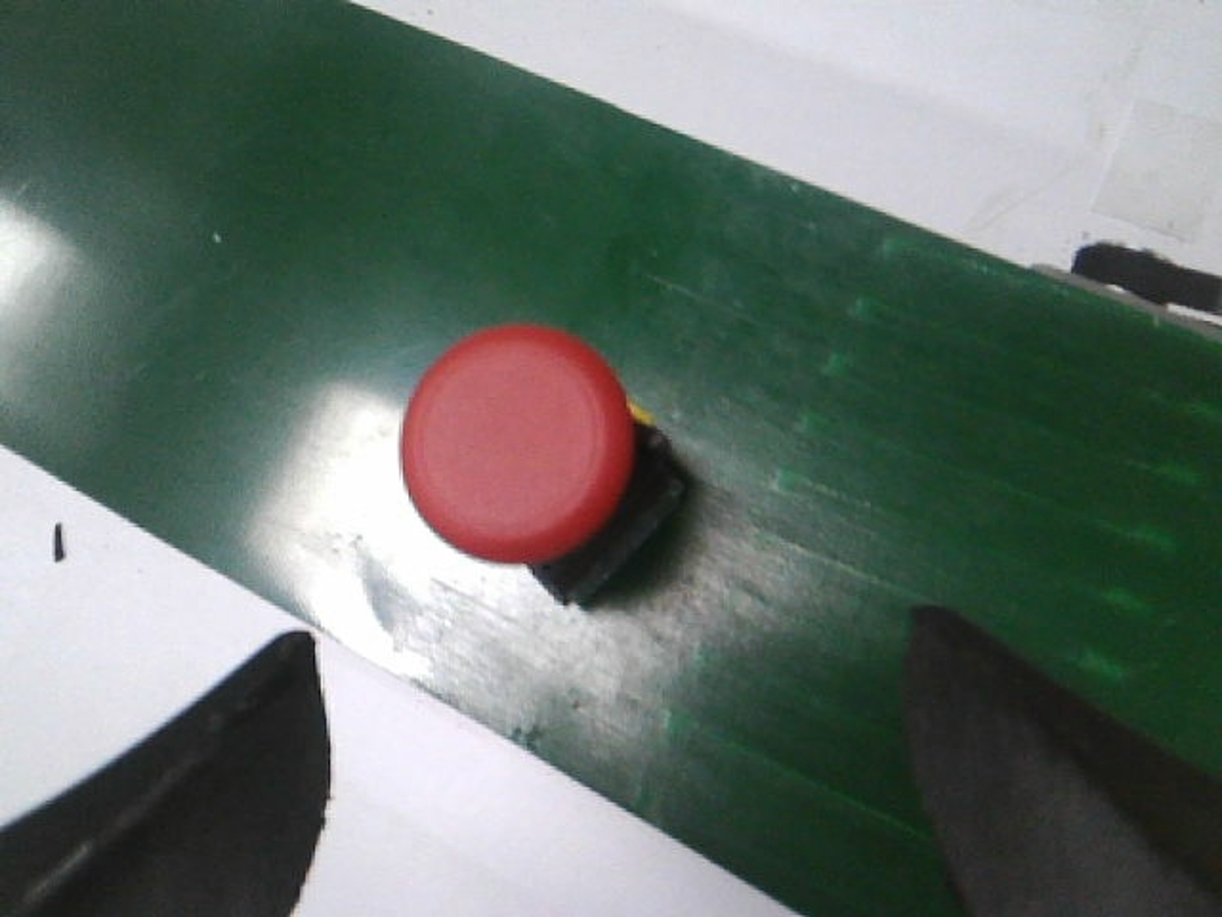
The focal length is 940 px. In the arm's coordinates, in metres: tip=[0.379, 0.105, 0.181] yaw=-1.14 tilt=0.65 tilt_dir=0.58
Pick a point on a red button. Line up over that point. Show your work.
Red button: pixel (520, 421)
Spot straight below the gripper: (677, 702)
Error right in the image ≈ -0.019 m
Error up in the image ≈ 0.043 m
Image right, in the arm's axes = (cos(yaw), sin(yaw)) = (cos(-1.14), sin(-1.14)) = (0.418, -0.909)
Image up, in the arm's axes = (-sin(yaw), cos(yaw)) = (0.909, 0.418)
Move = error right · image right + error up · image up = -0.019 · (0.418, -0.909) + 0.043 · (0.909, 0.418) = (0.031, 0.035) m
Goal = tip + move = (0.379, 0.105) + (0.031, 0.035) = (0.410, 0.140) m
Distance to move = √(0.031² + 0.035²) = 0.047 m
Lined up to begin with (within 0.02 m)? 0.047 ≥ 0.02, so no
